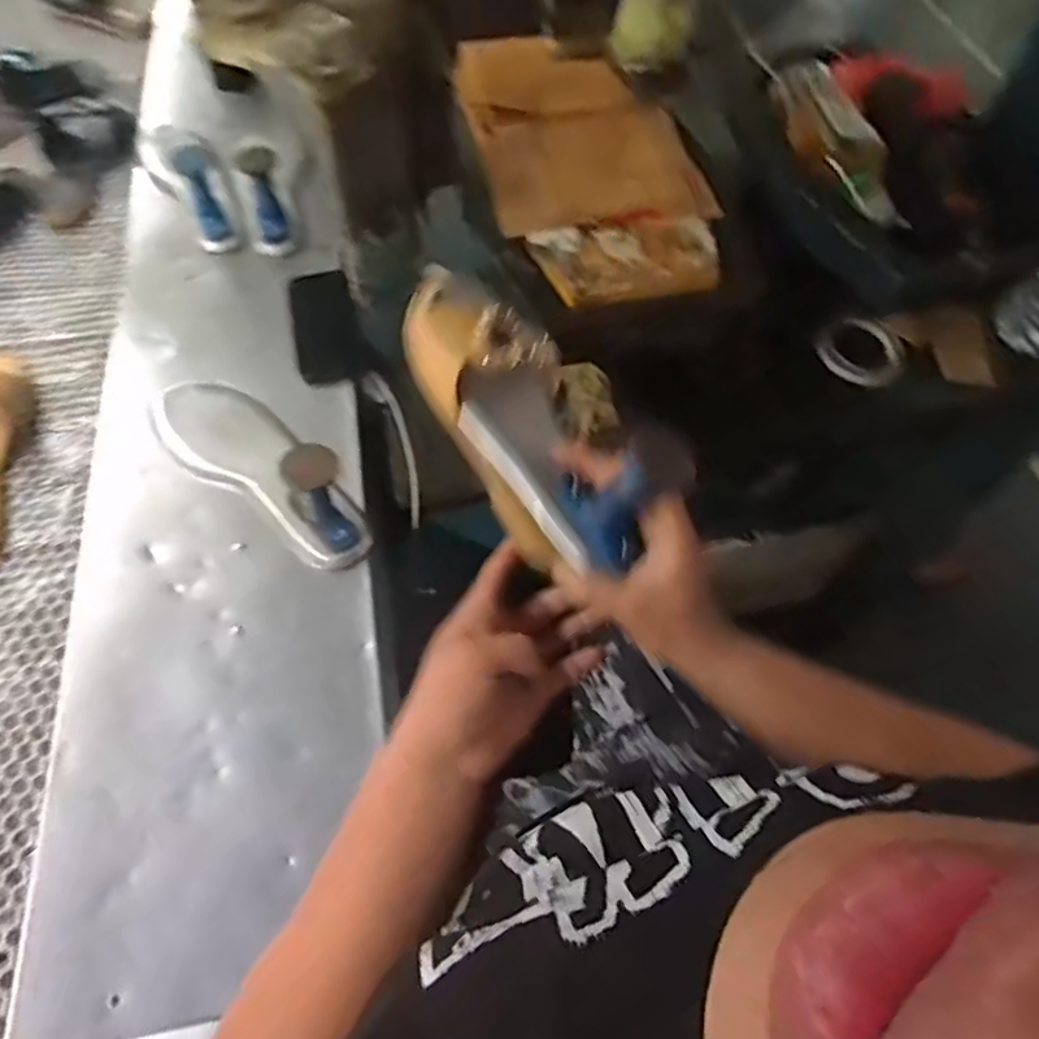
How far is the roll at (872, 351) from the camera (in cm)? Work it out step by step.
Edge pixels: (815, 351), (907, 351)
True size ≈ 10.6 cm
Size in the image = 907 − 815 = 92 px
Focal length ≈ 720 px
Distance = focal length × true size / size in the image = 720 × 10.6 / 92 = 83.0 cm
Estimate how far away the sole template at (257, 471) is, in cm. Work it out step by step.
Edge pixels: (163, 390), (369, 552)
True size ≈ 22.9 cm
Size in the image = √((369 − 163)² + (552 − 390)²) = 262 px
Distance = focal length × true size / size in the image = 720 × 22.9 / 262 = 62.9 cm
